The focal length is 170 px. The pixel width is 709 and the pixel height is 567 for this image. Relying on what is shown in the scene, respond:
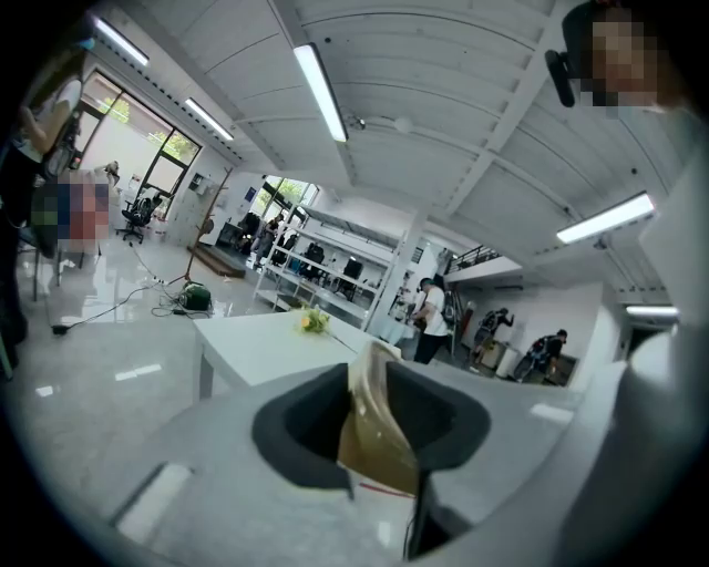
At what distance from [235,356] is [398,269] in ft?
8.652

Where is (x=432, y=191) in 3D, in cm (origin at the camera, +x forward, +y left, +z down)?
(246.1, -118.0, -153.7)

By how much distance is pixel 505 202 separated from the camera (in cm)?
180.4

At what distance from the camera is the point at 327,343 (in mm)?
651

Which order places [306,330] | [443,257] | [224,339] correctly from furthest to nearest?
[443,257] > [306,330] > [224,339]

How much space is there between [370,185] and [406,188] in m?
0.708

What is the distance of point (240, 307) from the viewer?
2.194 m

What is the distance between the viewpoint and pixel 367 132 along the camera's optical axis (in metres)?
1.774

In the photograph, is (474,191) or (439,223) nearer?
(474,191)

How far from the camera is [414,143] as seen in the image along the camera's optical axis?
1681mm

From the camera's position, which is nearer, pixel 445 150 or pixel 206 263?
pixel 445 150

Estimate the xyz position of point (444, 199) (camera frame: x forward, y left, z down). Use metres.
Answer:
(2.512, -1.416, -1.423)

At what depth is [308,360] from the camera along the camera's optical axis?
48.1cm

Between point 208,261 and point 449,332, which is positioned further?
point 208,261

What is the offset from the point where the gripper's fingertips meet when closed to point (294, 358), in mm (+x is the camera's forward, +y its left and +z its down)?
(348, 210, 172)

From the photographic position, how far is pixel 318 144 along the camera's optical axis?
2.335 metres

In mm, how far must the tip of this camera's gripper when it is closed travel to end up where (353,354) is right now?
604

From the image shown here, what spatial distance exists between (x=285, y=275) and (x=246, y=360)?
244.6 centimetres

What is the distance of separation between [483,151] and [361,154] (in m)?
1.789

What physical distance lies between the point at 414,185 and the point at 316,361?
2.983 m

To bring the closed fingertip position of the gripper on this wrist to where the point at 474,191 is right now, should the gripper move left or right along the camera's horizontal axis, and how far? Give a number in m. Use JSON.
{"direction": "right", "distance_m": 1.626}

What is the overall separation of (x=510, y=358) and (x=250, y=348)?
505.3 centimetres

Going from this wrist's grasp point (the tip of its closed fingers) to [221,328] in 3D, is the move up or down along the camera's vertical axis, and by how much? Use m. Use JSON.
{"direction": "down", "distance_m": 0.078}

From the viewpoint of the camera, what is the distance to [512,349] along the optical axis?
315.9 cm

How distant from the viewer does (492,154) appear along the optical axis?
1097mm

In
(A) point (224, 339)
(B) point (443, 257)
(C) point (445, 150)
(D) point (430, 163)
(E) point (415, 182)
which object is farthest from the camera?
(B) point (443, 257)

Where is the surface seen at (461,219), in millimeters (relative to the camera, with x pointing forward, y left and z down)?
(2687, -1818, -1159)
